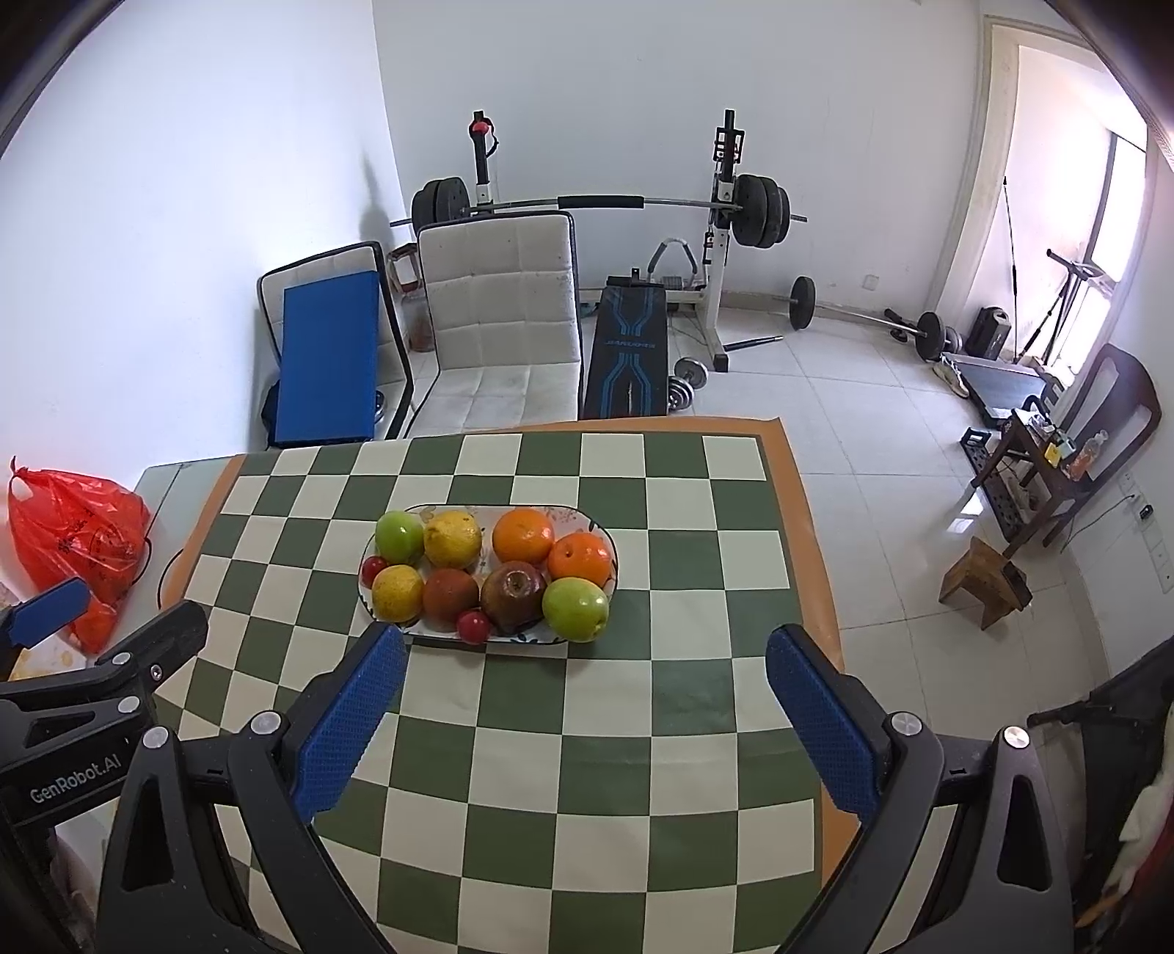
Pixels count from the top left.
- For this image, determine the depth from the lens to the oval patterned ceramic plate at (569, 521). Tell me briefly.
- About 0.490 meters.
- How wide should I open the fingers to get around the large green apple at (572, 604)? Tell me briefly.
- Somewhere near 0.057 meters.
